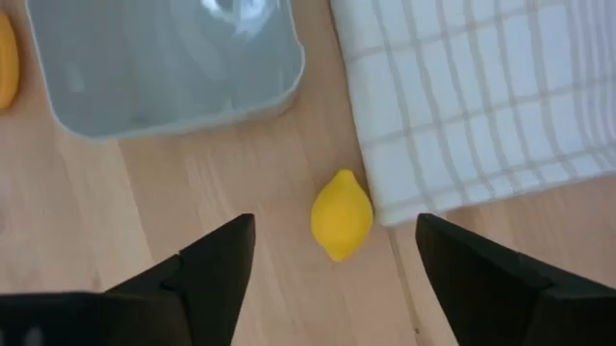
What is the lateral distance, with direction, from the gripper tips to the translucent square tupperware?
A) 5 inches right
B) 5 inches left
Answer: B)
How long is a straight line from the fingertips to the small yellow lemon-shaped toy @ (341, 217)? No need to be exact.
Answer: 4 inches
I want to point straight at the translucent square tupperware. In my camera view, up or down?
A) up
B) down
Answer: A)
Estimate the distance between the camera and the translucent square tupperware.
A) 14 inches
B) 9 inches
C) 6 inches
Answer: B)
